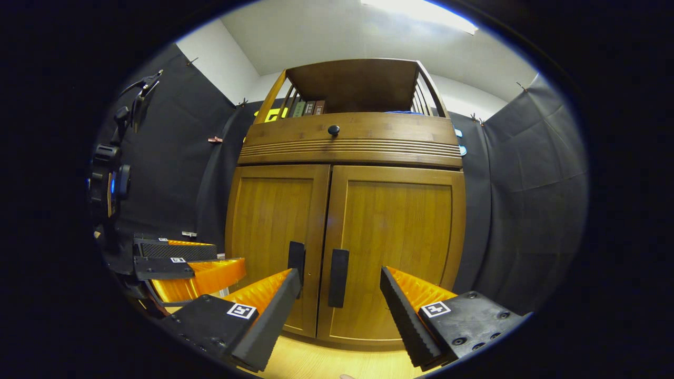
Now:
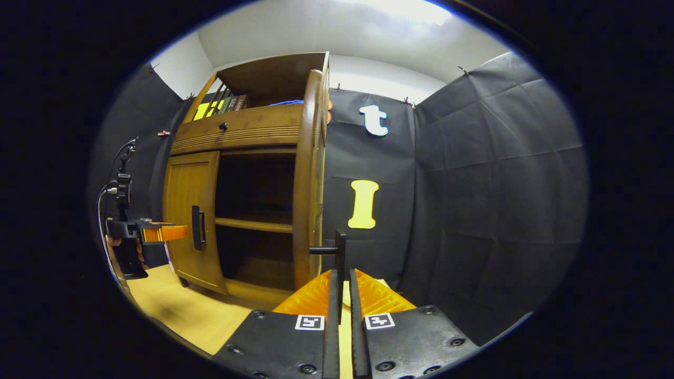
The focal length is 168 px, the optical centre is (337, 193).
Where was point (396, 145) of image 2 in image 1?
[474, 165]
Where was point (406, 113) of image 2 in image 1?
[476, 131]
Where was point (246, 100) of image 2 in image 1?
[324, 107]
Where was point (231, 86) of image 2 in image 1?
[301, 89]
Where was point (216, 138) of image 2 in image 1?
[322, 146]
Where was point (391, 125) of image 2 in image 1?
[467, 143]
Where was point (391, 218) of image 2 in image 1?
[470, 242]
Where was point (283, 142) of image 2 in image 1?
[430, 162]
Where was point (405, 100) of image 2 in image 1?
[472, 116]
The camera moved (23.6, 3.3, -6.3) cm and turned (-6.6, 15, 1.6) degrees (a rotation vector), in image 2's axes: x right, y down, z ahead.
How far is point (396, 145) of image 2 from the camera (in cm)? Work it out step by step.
In image 1: (474, 165)
Lens distortion: too large to triangulate
Depth ≈ 102.6 cm
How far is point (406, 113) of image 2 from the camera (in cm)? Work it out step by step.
In image 1: (476, 131)
Lens distortion: too large to triangulate
Depth ≈ 105.8 cm
